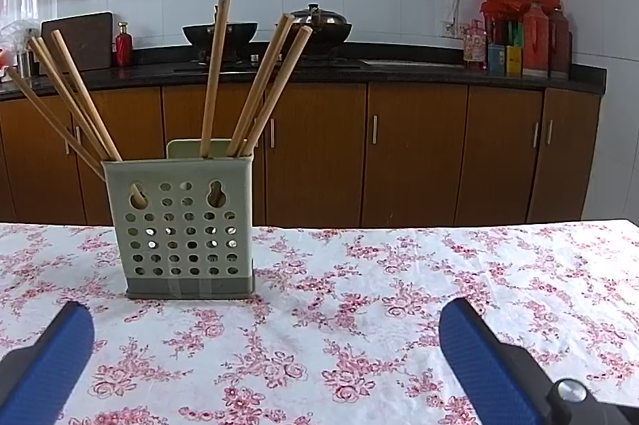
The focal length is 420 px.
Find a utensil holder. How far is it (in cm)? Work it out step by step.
Location: (184, 244)
Endpoints: (177, 140), (179, 298)
Size in pixels = sqrt((179 - 177)**2 + (298 - 140)**2) = 158 px
Real size ~ 15.0 cm
Depth = focal length * real size / size in pixels = 420 * 15.0 / 158 = 39.9 cm
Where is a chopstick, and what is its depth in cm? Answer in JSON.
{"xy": [240, 127], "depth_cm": 32.0}
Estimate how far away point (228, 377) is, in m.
0.286
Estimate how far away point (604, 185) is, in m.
1.415
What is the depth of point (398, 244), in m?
0.486
